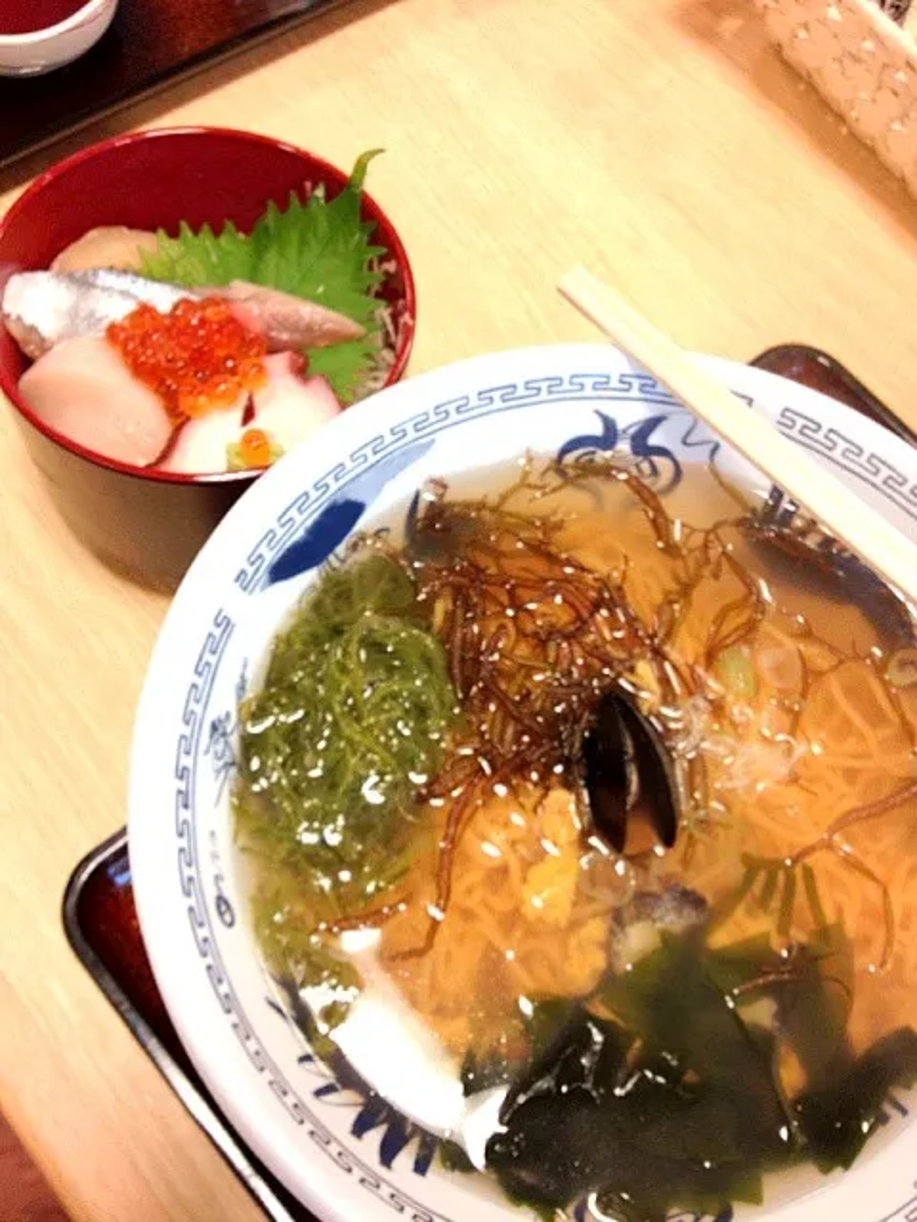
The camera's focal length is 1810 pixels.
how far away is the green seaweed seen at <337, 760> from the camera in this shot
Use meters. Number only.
0.433
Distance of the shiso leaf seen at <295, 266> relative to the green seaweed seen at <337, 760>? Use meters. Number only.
0.142
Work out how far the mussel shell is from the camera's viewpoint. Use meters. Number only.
0.434
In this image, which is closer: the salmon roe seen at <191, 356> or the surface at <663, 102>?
salmon roe seen at <191, 356>
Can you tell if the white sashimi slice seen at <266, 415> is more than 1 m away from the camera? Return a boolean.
False
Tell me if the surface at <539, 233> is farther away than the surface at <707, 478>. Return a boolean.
True
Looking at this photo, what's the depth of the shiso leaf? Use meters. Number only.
0.490
